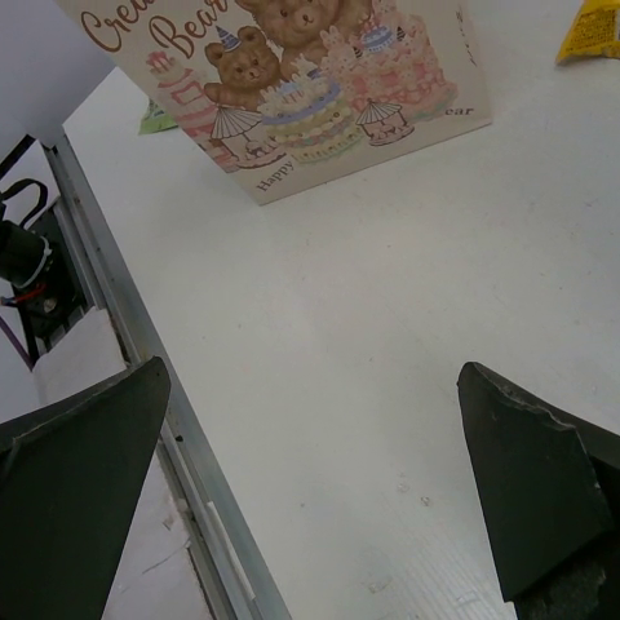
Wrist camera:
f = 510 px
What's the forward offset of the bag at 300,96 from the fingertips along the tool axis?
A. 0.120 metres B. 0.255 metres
B
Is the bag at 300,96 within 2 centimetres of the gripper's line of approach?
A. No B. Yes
A
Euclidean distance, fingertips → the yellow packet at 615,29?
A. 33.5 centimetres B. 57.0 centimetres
A
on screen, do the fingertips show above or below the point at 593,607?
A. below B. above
B
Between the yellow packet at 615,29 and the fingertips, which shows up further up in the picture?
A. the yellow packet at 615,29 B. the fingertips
A
